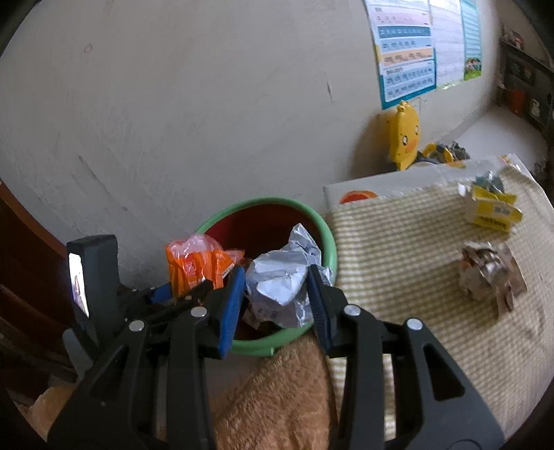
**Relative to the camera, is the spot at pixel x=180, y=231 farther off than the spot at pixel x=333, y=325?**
yep

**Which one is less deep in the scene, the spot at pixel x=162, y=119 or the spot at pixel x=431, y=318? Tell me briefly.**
Going with the spot at pixel x=431, y=318.

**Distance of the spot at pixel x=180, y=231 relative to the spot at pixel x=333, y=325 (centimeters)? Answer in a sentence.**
I get 56.2cm.

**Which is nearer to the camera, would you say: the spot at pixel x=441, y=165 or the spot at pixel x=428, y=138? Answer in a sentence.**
The spot at pixel x=441, y=165 sits closer.

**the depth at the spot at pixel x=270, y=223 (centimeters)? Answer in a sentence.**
The spot at pixel x=270, y=223 sits about 38.8cm away.

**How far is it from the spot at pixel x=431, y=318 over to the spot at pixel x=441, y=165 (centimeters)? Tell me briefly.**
29.0cm

